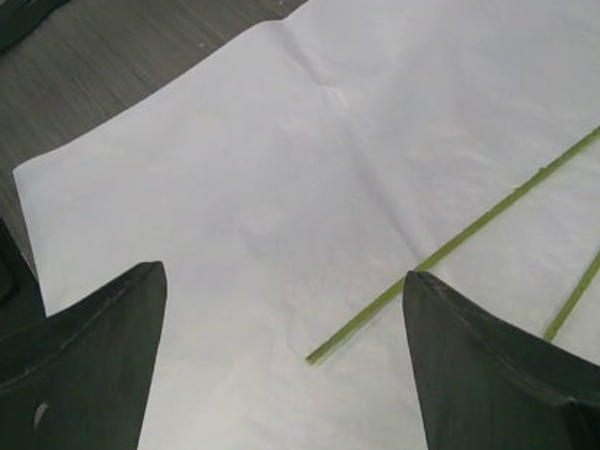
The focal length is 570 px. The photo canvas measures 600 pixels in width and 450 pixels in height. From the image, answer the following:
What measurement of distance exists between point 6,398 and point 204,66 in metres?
0.411

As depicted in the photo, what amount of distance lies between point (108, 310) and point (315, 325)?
251mm

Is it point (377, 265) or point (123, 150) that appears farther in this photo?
point (123, 150)

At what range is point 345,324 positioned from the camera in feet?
1.139

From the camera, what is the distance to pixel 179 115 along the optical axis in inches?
17.34

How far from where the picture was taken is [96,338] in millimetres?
100

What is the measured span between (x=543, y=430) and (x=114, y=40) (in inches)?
19.77

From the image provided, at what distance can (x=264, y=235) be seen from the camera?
1.257 feet

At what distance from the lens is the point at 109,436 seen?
0.108 meters

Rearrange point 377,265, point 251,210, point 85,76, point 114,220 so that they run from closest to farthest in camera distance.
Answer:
point 377,265
point 251,210
point 114,220
point 85,76

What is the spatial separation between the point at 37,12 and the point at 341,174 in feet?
1.180

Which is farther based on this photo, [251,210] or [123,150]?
[123,150]

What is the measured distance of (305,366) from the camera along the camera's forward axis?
1.132 ft

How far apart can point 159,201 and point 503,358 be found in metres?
0.357

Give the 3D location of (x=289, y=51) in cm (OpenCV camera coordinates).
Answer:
(-0.8, -13.2, 43.1)

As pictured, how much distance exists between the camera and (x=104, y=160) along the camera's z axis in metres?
0.447

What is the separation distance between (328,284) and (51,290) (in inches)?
8.26

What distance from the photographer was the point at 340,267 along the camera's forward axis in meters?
0.360

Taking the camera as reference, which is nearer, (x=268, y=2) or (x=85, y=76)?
(x=268, y=2)

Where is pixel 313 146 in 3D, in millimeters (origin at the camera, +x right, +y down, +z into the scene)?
(10, -55, 396)

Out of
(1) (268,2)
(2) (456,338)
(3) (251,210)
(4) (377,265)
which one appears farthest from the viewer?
(1) (268,2)

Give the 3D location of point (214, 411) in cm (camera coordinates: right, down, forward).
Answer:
(-5.2, 11.4, 35.1)

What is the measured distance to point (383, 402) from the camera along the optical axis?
325mm
